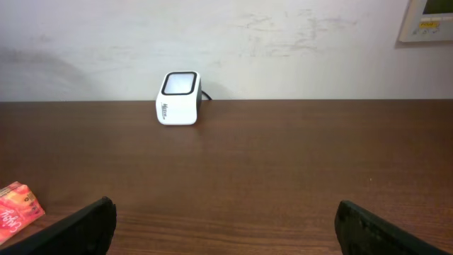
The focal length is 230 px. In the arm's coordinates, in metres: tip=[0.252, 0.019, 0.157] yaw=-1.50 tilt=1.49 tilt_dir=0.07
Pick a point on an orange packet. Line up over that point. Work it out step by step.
Orange packet: pixel (21, 209)
Spot straight below the gripper: below the image
Error right in the image ≈ -0.261 m
Error up in the image ≈ 0.130 m
Image right, in the arm's axes = (cos(yaw), sin(yaw)) = (cos(-1.50), sin(-1.50)) = (0.071, -0.997)
Image up, in the arm's axes = (-sin(yaw), cos(yaw)) = (0.997, 0.071)
Move = error right · image right + error up · image up = -0.261 · (0.071, -0.997) + 0.130 · (0.997, 0.071) = (0.111, 0.269) m
New position = tip + move = (0.252, 0.019) + (0.111, 0.269) = (0.363, 0.288) m
Length of the move = √(0.111² + 0.269²) = 0.291 m
Lined up already (within 0.02 m)? 0.291 ≥ 0.02, so no
